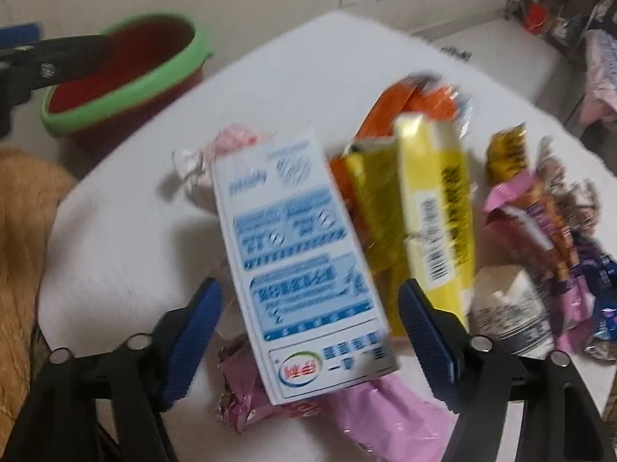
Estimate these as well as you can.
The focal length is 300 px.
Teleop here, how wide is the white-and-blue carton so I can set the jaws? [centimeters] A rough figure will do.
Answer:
5
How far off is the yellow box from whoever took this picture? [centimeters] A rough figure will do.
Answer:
13
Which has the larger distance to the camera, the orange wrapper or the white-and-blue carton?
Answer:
orange wrapper
